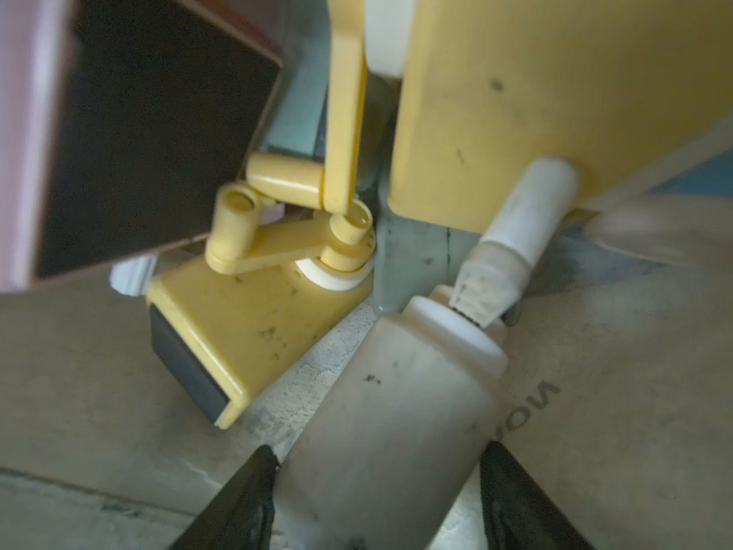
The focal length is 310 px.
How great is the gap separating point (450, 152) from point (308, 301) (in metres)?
0.067

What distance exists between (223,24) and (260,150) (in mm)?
31

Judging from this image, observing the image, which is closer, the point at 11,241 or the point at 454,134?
the point at 11,241

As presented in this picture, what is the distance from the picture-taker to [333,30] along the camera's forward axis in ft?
0.207

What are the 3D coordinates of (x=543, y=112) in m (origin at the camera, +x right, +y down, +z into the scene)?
(0.035, -0.030, 0.065)

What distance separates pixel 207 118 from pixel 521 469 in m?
0.111

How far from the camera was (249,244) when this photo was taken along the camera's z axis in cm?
9.2

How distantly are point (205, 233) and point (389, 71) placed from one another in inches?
2.63

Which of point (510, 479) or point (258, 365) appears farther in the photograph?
point (258, 365)

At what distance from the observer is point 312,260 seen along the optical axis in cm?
11.3

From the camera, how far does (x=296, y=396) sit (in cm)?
15.1

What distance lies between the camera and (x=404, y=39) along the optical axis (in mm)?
60

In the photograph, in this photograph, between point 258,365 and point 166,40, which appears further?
point 258,365

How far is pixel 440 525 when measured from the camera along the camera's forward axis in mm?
83

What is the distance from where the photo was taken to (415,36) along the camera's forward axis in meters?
0.059

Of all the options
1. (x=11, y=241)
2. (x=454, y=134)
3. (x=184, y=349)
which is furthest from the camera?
(x=184, y=349)

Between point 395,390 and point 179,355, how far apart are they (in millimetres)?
71

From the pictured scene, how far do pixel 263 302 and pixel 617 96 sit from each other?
4.03 inches

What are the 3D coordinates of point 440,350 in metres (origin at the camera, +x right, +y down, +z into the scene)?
(0.018, 0.017, 0.077)

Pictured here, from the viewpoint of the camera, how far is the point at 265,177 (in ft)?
0.283

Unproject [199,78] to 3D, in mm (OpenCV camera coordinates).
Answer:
(-35, -39, 64)

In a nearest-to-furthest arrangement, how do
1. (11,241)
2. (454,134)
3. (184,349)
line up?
(11,241), (454,134), (184,349)

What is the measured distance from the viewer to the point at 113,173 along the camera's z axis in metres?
0.059
